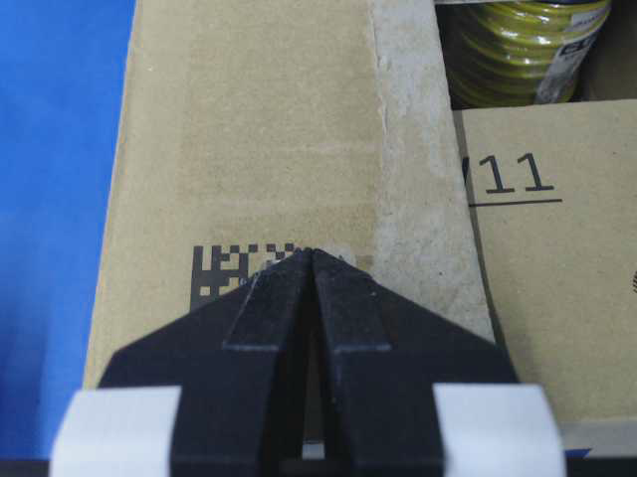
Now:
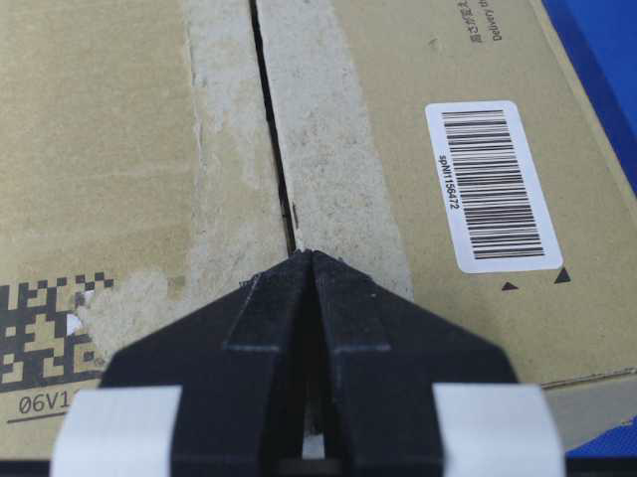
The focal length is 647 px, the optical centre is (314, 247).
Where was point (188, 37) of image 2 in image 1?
[372, 18]
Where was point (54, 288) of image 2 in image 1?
[245, 254]
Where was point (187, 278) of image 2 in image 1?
[375, 258]
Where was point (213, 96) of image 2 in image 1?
[397, 80]
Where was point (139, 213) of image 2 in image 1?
[327, 189]
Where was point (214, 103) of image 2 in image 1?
[398, 87]
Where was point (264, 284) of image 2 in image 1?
on the gripper
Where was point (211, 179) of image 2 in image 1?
[397, 162]
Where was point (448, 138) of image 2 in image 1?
moved
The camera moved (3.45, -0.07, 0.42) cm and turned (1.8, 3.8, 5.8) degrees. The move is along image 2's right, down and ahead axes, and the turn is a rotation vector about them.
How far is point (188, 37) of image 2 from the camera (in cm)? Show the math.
In image 1: (372, 18)
Lens distortion: small
Without the rotation = (372, 18) rotated by (-1.8, -3.8, -5.8) degrees = (307, 39)
Parallax in x = 307 − 188 = 119 px
Pixels from centre = 307 − 314 = -7 px
Depth = (focal length × move right − pixels from centre × move ahead) ÷ parallax = (647 × 3.45 − (-7) × 0.42) ÷ 119 = (2232.15 − (-2.94)) ÷ 119 = 2235.09 ÷ 119 = 18.8 cm
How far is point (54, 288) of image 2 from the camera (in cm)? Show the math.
In image 1: (245, 254)
Lens distortion: small
Without the rotation = (245, 254) rotated by (-1.8, -3.8, -5.8) degrees = (203, 284)
Parallax in x = 203 − 54 = 149 px
Pixels from centre = 203 − 314 = -111 px
Depth = (focal length × move right − pixels from centre × move ahead) ÷ parallax = (647 × 3.45 − (-111) × 0.42) ÷ 149 = (2232.15 − (-46.62)) ÷ 149 = 2278.77 ÷ 149 = 15.3 cm
